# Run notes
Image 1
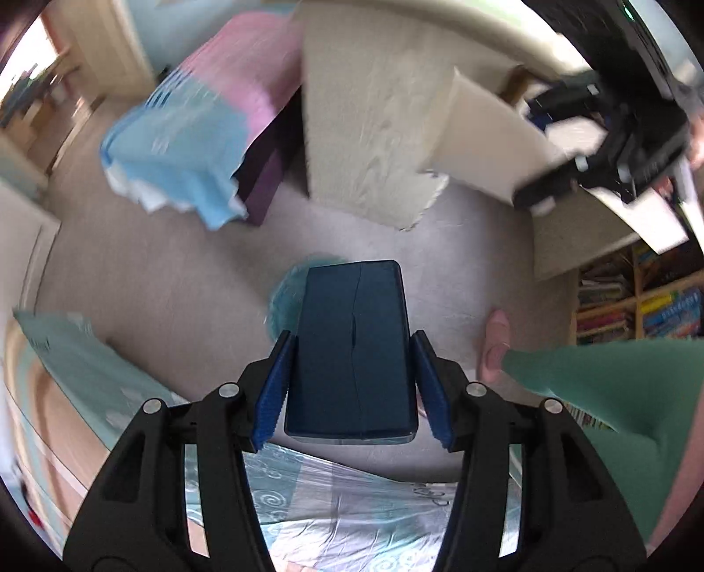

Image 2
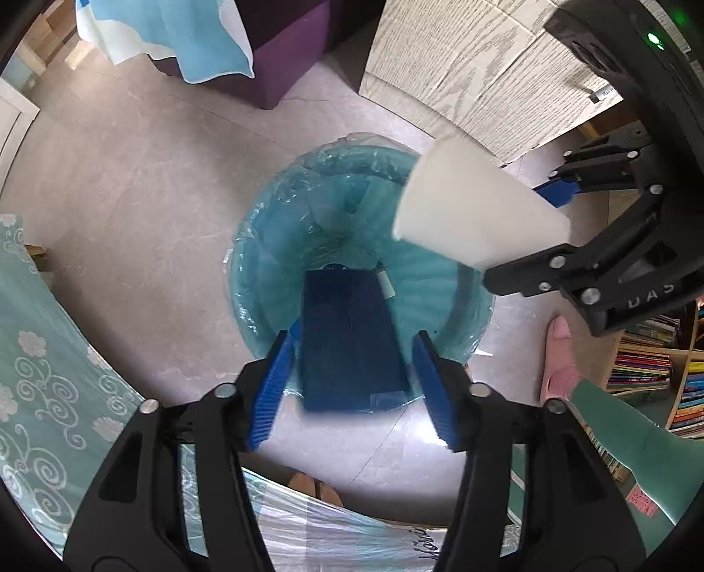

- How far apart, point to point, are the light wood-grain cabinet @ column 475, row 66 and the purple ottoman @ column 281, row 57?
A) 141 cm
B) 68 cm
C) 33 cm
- C
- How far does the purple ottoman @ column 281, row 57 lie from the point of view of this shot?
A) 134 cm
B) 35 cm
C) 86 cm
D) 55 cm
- B
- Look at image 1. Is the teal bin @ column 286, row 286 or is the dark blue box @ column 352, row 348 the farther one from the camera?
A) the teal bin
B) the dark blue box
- A
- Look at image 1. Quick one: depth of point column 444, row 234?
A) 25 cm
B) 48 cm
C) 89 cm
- C
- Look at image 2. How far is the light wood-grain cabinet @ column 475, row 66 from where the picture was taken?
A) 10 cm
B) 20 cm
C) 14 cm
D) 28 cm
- D
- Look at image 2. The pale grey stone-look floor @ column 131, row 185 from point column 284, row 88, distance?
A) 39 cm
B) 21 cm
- A
